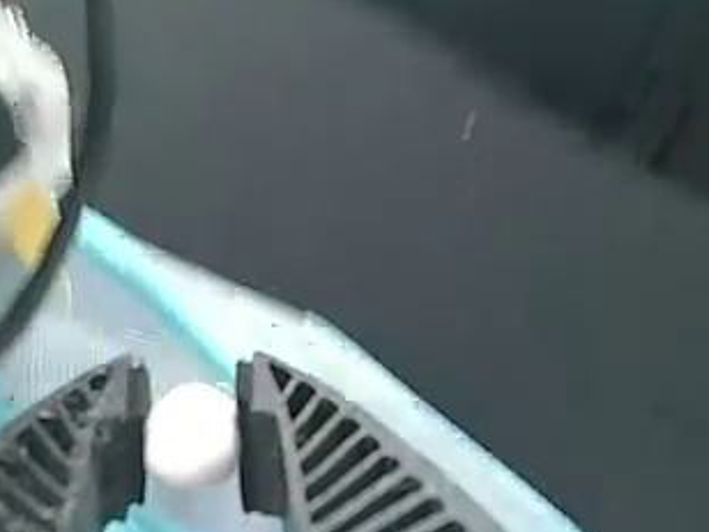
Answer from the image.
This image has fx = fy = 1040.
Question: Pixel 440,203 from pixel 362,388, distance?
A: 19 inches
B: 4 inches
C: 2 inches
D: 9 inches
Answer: B

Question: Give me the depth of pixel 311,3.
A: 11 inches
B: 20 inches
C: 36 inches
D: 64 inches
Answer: B

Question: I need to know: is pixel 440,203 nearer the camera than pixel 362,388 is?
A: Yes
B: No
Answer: B

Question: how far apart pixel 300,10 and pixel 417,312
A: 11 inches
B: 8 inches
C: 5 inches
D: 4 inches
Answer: B

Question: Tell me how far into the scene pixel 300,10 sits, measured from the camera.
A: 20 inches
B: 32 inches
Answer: A

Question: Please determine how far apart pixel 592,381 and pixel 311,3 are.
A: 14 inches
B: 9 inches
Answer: B

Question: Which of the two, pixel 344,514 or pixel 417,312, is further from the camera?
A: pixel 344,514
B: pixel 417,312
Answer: B

